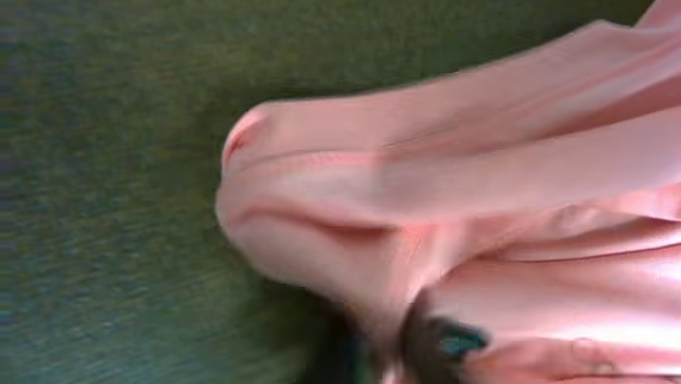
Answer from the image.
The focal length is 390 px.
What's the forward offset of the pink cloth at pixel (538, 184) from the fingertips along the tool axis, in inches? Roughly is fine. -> Around 1 in forward.
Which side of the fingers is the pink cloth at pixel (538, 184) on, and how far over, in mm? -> Roughly 46 mm to the right.
